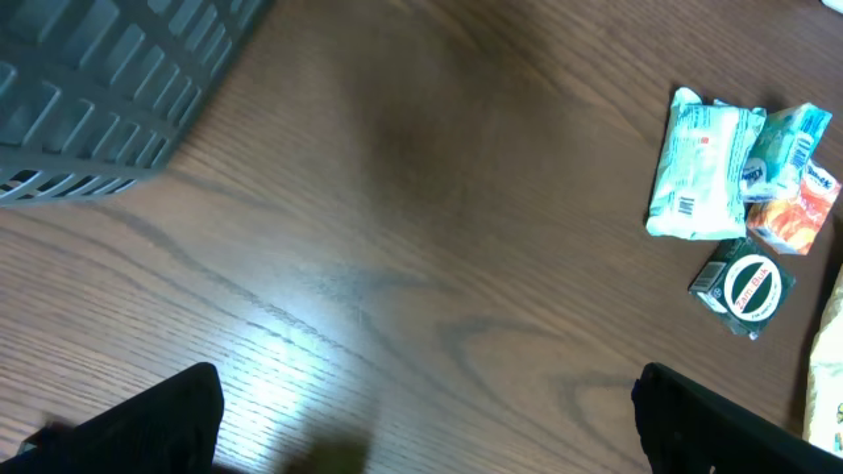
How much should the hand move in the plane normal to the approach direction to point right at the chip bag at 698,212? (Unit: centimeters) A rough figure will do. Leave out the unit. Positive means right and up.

22, -6

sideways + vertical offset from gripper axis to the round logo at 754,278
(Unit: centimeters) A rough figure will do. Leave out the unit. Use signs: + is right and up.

28, -12

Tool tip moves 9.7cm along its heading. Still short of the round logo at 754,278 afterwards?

Yes.

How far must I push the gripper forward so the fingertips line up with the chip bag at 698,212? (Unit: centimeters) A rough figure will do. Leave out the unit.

25

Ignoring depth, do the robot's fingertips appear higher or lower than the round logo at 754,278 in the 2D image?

Lower.

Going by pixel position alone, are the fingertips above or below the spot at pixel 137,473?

Above.

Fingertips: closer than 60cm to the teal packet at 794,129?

Yes.

